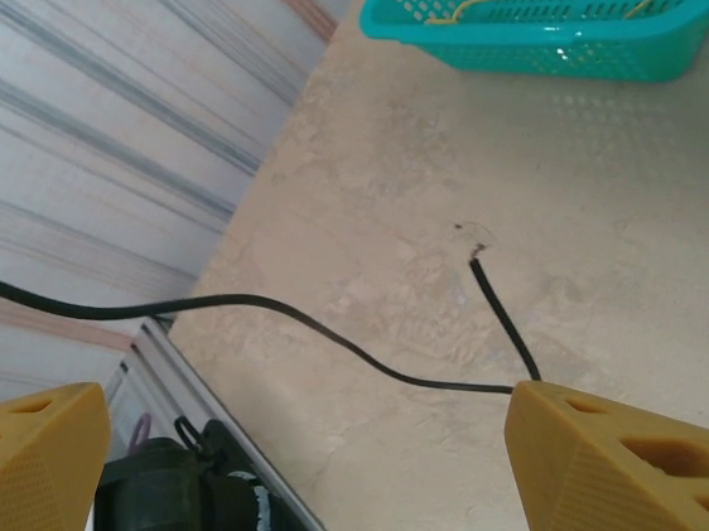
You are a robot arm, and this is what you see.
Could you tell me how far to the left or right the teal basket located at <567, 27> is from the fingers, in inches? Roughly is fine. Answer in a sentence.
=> Lining my fingers up with the teal basket located at <567, 27> takes a sideways move of 6 in right.
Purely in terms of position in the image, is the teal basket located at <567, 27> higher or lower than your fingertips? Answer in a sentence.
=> The teal basket located at <567, 27> is higher in the image.
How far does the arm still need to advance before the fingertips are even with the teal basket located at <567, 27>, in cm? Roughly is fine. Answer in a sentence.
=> The forward offset of the teal basket located at <567, 27> from the gripper's fingertips along the gripper's pointing direction is 25 cm.
